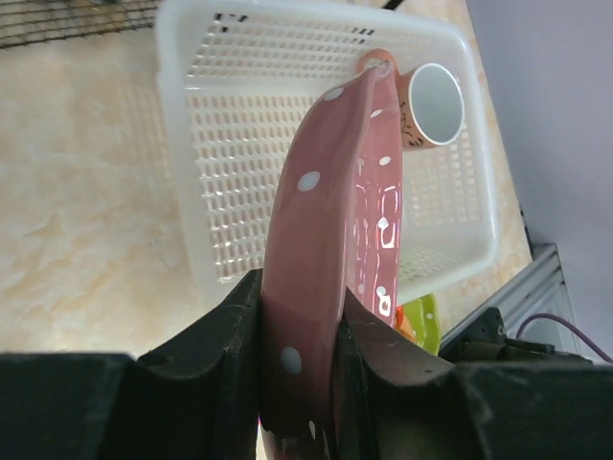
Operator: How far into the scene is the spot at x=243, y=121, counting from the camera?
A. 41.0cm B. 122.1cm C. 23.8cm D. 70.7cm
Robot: A. 41.0cm
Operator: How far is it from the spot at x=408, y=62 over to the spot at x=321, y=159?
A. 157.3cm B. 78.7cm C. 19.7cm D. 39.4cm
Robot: D. 39.4cm
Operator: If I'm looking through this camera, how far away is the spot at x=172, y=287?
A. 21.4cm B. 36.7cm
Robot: B. 36.7cm
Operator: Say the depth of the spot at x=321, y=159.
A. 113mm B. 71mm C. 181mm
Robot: A. 113mm
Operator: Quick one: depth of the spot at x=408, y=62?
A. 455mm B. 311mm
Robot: A. 455mm
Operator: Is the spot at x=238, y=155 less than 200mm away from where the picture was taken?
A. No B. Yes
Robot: A. No
